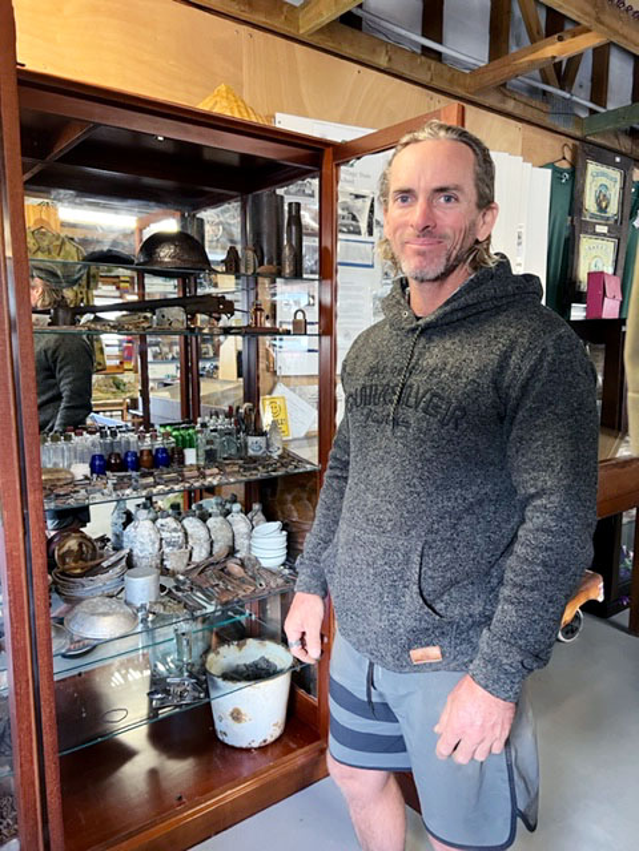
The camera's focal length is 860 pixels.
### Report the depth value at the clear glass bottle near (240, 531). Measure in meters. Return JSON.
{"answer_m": 2.67}

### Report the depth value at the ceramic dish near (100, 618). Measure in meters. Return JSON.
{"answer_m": 2.28}

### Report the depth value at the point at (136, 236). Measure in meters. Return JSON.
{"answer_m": 2.54}

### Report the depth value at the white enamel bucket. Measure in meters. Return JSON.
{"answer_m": 2.58}

